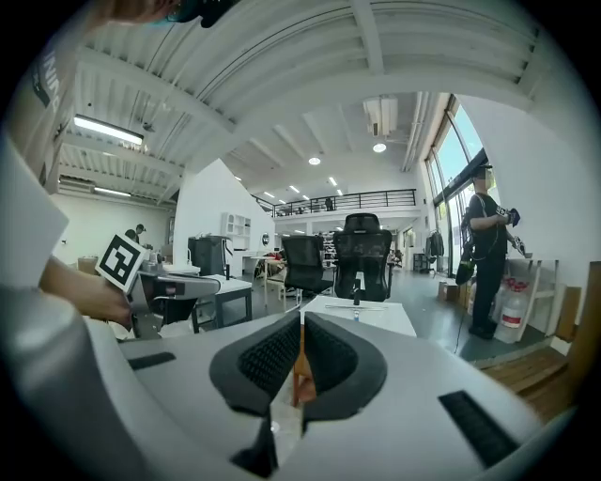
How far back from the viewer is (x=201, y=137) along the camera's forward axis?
1693mm

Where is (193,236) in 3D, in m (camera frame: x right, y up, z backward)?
(-2.356, 0.133, -2.638)

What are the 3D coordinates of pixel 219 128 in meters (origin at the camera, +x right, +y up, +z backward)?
(-1.102, 1.512, -1.415)

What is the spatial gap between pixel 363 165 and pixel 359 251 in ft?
20.437

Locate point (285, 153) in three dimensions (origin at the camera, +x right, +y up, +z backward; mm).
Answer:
(-850, 4287, -6168)

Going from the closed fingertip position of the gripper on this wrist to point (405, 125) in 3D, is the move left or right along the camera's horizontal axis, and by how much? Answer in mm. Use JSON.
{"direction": "right", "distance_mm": 3518}

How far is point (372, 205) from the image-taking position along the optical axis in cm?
579.1

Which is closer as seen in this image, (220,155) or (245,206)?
(220,155)

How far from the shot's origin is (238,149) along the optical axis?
5.326 meters

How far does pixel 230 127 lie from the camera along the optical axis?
152.3 cm

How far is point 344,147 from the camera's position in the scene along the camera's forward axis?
5834 mm

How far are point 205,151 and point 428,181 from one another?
6.700 meters

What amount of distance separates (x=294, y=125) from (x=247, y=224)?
172.28 inches

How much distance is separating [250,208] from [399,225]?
642.6 centimetres

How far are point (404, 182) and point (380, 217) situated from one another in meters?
1.978

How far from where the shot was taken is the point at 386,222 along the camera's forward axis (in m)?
5.785

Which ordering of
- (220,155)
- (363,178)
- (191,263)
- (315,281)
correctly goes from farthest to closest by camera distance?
(363,178)
(191,263)
(220,155)
(315,281)

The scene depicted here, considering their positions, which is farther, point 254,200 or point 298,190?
point 298,190

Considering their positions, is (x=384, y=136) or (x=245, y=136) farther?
(x=384, y=136)

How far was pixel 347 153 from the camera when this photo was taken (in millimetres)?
5920

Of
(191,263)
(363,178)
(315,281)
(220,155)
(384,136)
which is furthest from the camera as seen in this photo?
(363,178)

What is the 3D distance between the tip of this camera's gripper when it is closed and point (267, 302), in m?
2.213

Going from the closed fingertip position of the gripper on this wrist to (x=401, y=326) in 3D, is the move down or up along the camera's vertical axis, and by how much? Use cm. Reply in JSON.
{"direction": "down", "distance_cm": 35.7}

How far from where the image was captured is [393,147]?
4619mm

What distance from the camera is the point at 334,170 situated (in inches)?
248.42

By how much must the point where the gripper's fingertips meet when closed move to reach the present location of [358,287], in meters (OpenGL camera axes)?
(0.367, -0.242, -0.755)

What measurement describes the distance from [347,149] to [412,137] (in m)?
3.143
